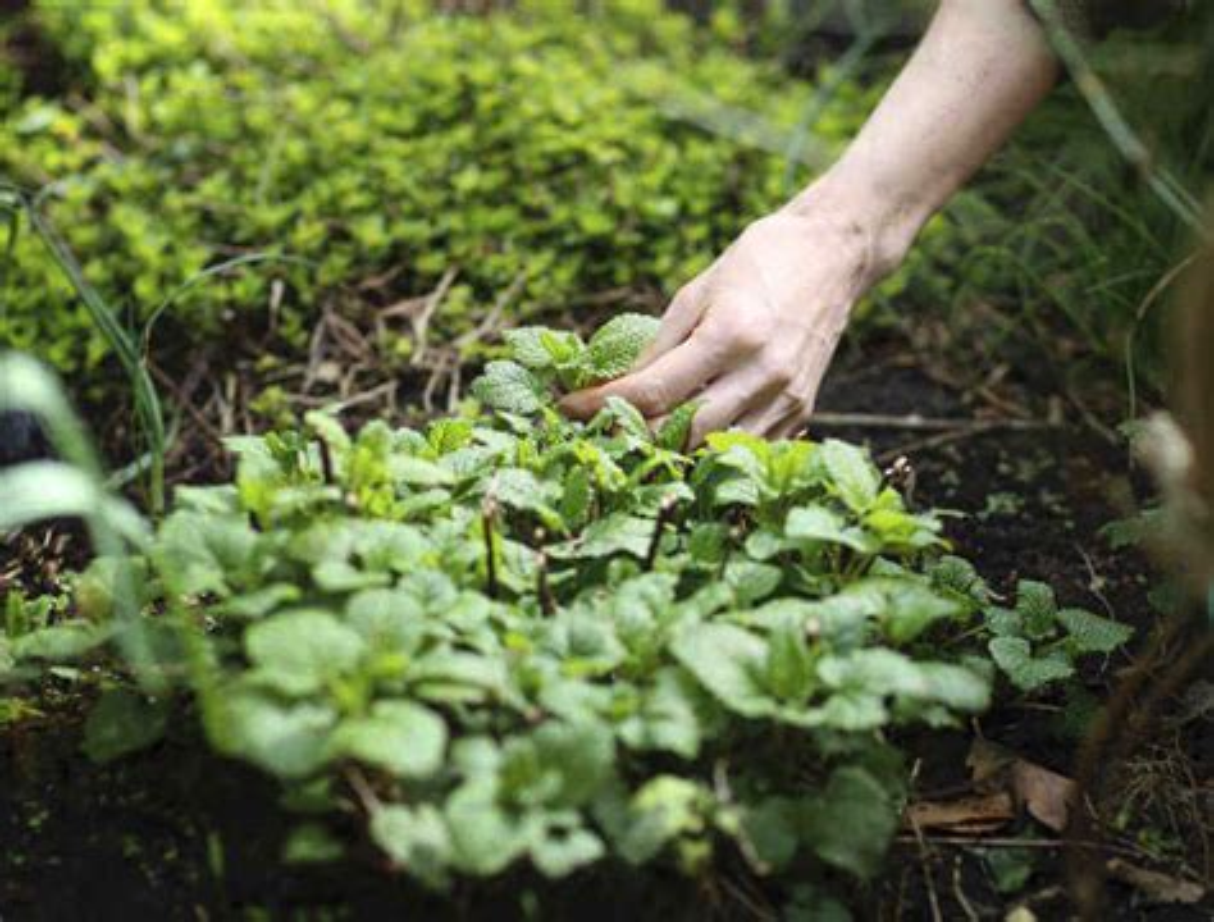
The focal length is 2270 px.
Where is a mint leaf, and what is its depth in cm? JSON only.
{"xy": [300, 651], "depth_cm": 89.0}
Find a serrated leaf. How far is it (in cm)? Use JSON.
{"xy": [270, 731], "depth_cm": 87.2}
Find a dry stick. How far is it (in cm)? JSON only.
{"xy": [920, 421], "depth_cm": 142.2}
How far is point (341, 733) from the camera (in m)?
0.870
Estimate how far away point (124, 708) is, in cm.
98.0
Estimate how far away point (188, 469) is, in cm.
137.2
